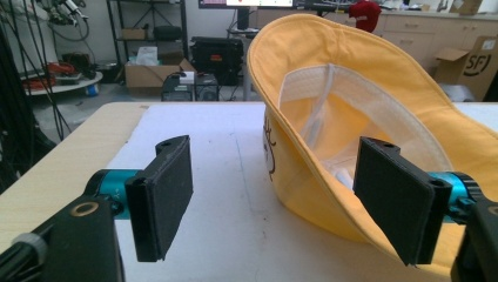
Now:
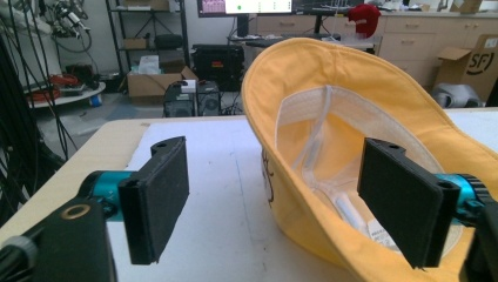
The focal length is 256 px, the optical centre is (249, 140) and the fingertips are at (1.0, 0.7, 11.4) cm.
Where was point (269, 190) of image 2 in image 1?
[270, 162]
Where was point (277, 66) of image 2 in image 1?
[282, 39]
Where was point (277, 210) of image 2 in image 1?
[278, 185]
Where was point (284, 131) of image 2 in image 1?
[286, 108]
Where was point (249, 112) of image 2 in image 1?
[255, 77]
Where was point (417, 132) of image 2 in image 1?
[417, 112]
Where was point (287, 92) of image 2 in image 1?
[290, 67]
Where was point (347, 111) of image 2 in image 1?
[348, 91]
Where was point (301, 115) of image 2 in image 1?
[303, 93]
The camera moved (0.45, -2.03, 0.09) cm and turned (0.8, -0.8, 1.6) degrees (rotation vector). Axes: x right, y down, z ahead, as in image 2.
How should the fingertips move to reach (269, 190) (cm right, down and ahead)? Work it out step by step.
Match in image 1: (270, 162)
Lens distortion: small
Corrected for the turn = (270, 162) rotated by (-0.8, 0.8, -1.6) degrees = (274, 165)
Parallax in y = 165 - 190 = -25 px
Pixels from centre = 165 - 140 = 25 px
Depth = (focal length * move down - pixels from centre * move ahead) / parallax = (256 * (-2.03) - 25 * 0.09) / (-25) = (-519.68 - 2.25) / (-25) = -521.93 / (-25) = 20.9 cm
Right of the camera = (x - centre x) * depth / focal length = (269 - 249) * 20.9 / 256 = 1.6 cm
Down from the camera = (y - centre y) * depth / focal length = (190 - 140) * 20.9 / 256 = 4.1 cm
From the fingertips = (right, down, depth) - fingertips = (1.6, 4.1, 20.9) - (1.0, 0.7, 11.4) = (0.6, 3.4, 9.5) cm
Would closing now pinch that exact spot? no
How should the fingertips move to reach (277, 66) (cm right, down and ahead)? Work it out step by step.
Match in image 1: (282, 39)
Lens distortion: small
Corrected for the turn = (282, 39) rotated by (-0.8, 0.8, -1.6) degrees = (283, 42)
Parallax in y = 42 - 66 = -24 px
Pixels from centre = 42 - 140 = -98 px
Depth = (focal length * move down - pixels from centre * move ahead) / parallax = (256 * (-2.03) - (-98) * 0.09) / (-24) = (-519.68 - (-8.82)) / (-24) = -510.86 / (-24) = 21.3 cm
Right of the camera = (x - centre x) * depth / focal length = (277 - 249) * 21.3 / 256 = 2.3 cm
Down from the camera = (y - centre y) * depth / focal length = (66 - 140) * 21.3 / 256 = -6.2 cm
From the fingertips = (right, down, depth) - fingertips = (2.3, -6.2, 21.3) - (1.0, 0.7, 11.4) = (1.3, -6.9, 9.9) cm
Would closing now pinch that exact spot? no
